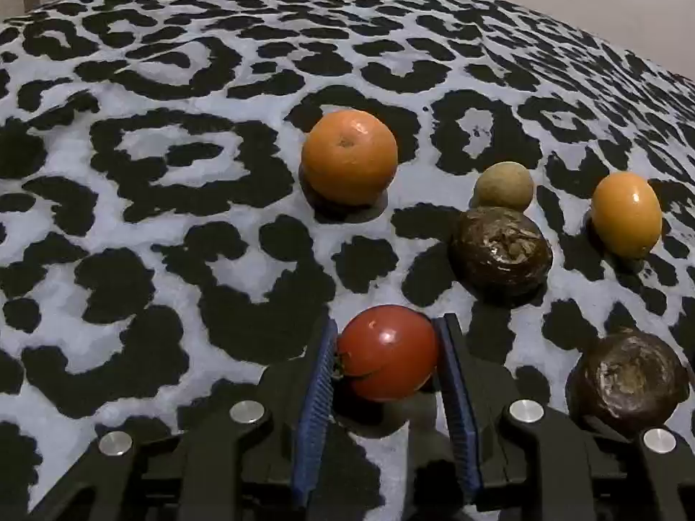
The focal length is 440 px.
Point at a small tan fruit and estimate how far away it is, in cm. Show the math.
Position in the image: (505, 185)
Edge pixels: (476, 181), (534, 189)
Span in the image = √((534 − 476)² + (189 − 181)²) = 59 px
Real span ≈ 2.7 cm
Depth = focal length × real span ÷ span in the image = 440 × 2.7 ÷ 59 = 20.1 cm
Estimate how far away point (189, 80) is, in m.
0.215
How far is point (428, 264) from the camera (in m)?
0.174
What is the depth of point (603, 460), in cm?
6.6
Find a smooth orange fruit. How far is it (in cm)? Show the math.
Position in the image: (348, 150)
Edge pixels: (320, 194), (379, 120)
Span in the image = √((379 − 320)² + (194 − 120)²) = 95 px
Real span ≈ 3.8 cm
Depth = focal length × real span ÷ span in the image = 440 × 3.8 ÷ 95 = 17.6 cm
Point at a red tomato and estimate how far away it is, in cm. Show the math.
Position in the image: (388, 348)
Edge pixels: (343, 367), (436, 336)
Span in the image = √((436 − 343)² + (367 − 336)²) = 98 px
Real span ≈ 2.6 cm
Depth = focal length × real span ÷ span in the image = 440 × 2.6 ÷ 98 = 11.7 cm
